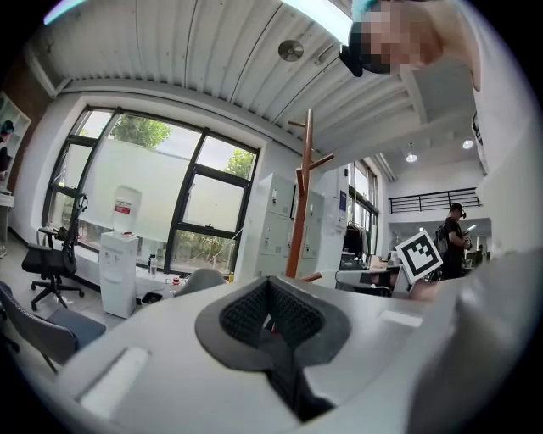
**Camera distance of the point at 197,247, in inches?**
65 inches.

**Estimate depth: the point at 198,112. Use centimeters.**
140 centimeters.

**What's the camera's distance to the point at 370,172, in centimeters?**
521 centimeters.

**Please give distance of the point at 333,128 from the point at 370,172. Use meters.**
5.33 meters.

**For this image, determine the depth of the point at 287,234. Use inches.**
57 inches.

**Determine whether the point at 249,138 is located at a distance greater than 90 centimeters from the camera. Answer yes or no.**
Yes.

